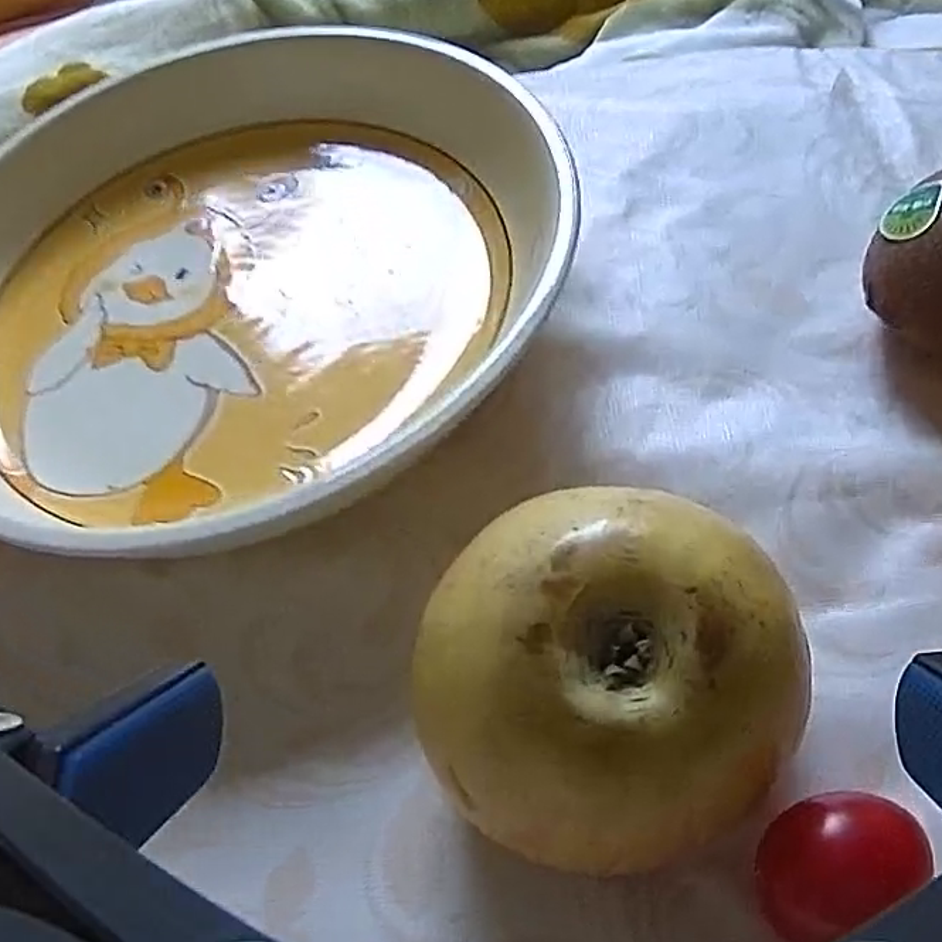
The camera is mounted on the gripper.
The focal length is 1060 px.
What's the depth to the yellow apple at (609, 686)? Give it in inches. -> approx. 6.3 inches
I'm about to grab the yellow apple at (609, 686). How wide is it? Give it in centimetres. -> approx. 6.6 centimetres
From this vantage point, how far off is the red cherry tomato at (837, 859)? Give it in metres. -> approx. 0.168 metres
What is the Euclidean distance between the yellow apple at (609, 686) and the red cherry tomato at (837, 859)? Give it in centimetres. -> approx. 5.3 centimetres
